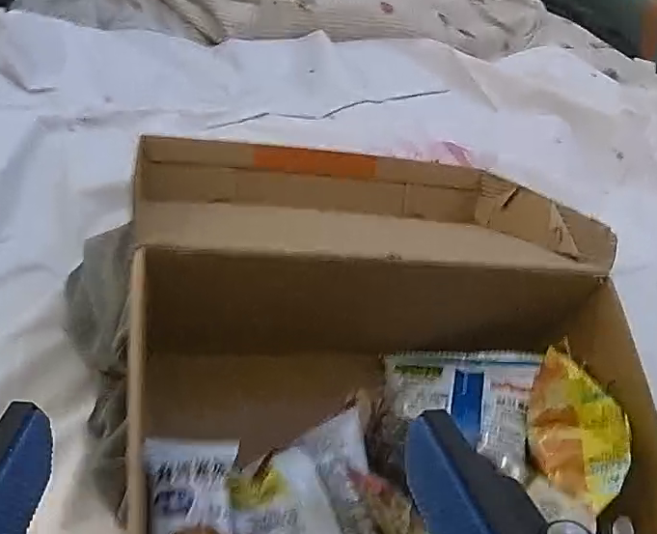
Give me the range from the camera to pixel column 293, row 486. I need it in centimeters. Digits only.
26.9
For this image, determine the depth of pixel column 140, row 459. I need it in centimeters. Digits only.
20.4
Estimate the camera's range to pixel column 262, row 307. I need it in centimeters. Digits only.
30.9
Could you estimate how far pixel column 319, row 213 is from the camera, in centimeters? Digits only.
40.2
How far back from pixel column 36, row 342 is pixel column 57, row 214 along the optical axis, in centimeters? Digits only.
9.6
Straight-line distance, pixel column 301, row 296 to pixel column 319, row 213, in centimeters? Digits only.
10.8
